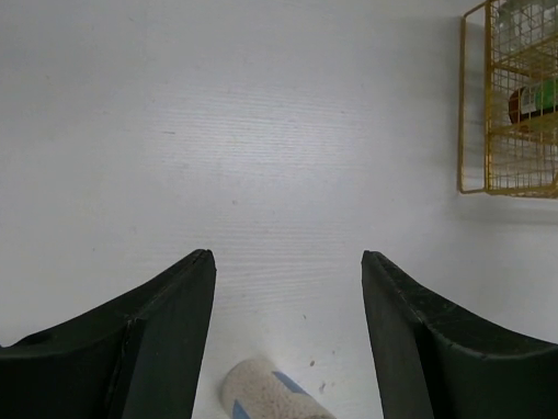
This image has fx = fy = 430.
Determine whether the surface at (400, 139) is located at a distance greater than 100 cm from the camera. No.
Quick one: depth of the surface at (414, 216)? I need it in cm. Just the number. 46.4
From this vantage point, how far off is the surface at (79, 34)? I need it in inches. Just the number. 13.8
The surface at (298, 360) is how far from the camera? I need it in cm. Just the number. 41.1
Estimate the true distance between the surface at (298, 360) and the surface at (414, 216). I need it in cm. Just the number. 19.7
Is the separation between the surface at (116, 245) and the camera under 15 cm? No.
